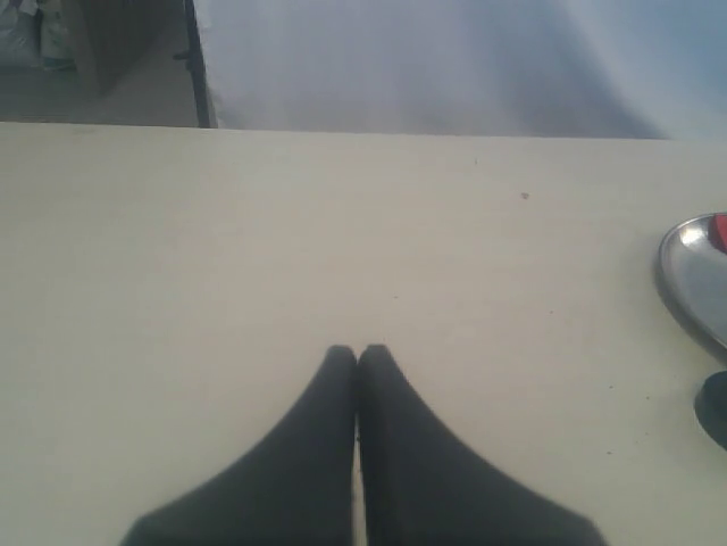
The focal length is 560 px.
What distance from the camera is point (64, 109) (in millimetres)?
2268

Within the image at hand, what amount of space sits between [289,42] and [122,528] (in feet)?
2.743

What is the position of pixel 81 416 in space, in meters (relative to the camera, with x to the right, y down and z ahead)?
(-0.157, 0.094, 0.316)

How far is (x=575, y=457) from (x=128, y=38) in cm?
281.1

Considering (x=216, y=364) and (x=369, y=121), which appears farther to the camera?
(x=369, y=121)

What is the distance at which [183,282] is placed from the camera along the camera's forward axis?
1.383 feet

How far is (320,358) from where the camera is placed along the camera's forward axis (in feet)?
1.197

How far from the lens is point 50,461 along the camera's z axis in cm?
29.2

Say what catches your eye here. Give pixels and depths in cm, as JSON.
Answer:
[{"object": "tray", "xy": [687, 286], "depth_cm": 44.6}]

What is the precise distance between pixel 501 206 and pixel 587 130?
2.009 feet

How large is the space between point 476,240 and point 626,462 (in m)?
0.227

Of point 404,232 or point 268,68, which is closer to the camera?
point 404,232

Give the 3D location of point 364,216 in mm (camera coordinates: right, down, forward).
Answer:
(2, -29, 520)

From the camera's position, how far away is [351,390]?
0.313 feet

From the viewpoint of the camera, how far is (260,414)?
32.5 cm

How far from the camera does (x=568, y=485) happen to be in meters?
0.300

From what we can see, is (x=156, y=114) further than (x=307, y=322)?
Yes

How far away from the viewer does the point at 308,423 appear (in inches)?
3.25
